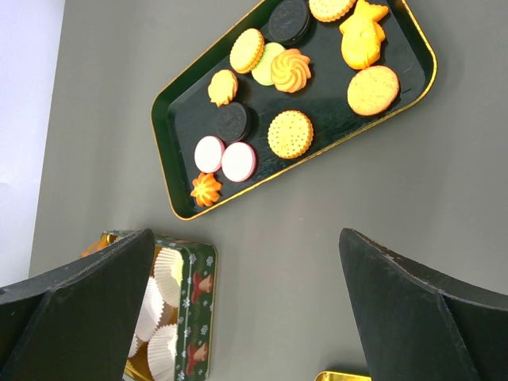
Operator: To make more packing room between the gripper and the dark round cookie at pixel <290, 19>, which direction should the dark round cookie at pixel <290, 19> be pushed, as seen from the camera, left or right?
Robot: right
Operator: Reading the picture as a north-up map, is the pink cookie at pixel <239, 158> further north than the dark round cookie at pixel <290, 19>?
Robot: no
